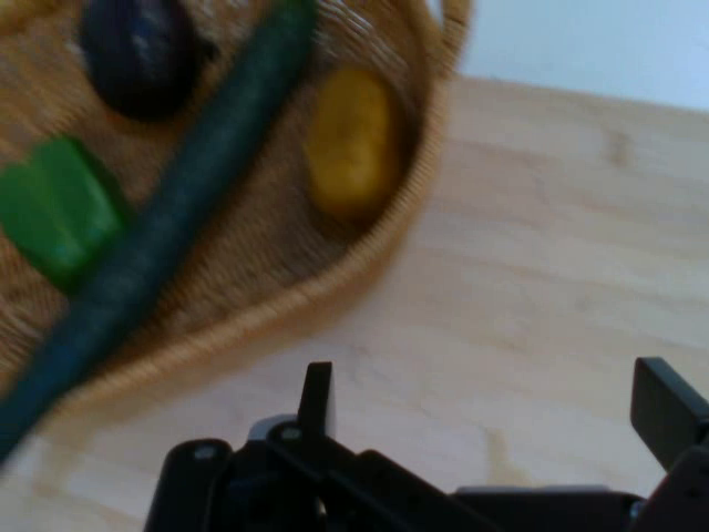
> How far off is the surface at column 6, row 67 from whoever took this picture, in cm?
43.7 cm
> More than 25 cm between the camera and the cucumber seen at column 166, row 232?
yep
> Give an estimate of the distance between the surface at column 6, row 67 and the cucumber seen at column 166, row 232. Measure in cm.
18.1 cm
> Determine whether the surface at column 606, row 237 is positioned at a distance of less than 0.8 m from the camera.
yep
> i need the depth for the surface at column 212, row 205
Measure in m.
0.379 m
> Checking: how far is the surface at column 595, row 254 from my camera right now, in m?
0.373 m
